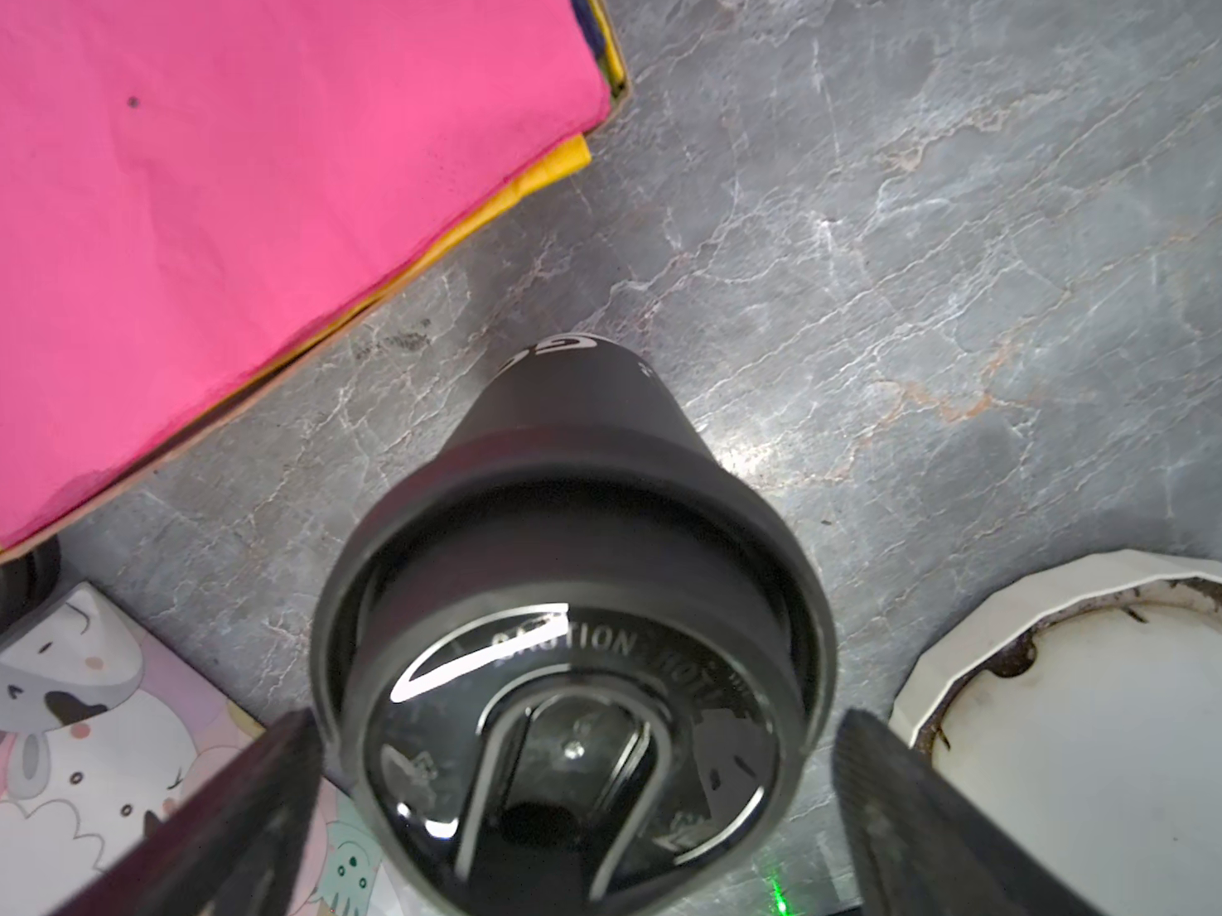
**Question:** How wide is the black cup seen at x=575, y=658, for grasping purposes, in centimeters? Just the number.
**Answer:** 7.4

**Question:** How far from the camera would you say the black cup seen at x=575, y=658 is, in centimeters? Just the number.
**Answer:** 7.4

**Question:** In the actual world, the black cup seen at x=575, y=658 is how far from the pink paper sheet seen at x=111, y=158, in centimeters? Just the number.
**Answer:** 13.6

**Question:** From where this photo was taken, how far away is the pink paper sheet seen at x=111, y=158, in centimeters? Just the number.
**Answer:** 11.9

